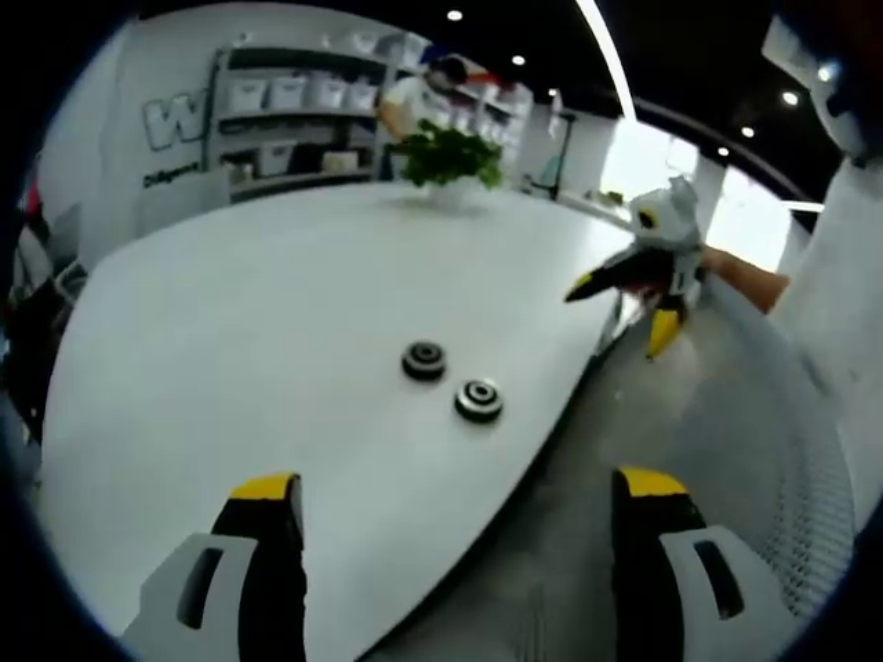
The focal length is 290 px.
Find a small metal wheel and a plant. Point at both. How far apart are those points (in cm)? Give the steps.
Small metal wheel: at (476, 403), depth ~ 24.7 cm
Plant: at (443, 155), depth ~ 75.4 cm
Offset across the image ~ 60.5 cm
Depth offset = 75.4 - 24.7 = 50.7 cm
Straight-line distance = sqrt(offset across the image**2 + depth offset**2) = sqrt(60.5**2 + 50.7**2) = 78.9 cm
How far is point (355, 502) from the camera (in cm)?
17.2
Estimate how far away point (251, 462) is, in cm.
17.3
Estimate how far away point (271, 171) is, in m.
1.696
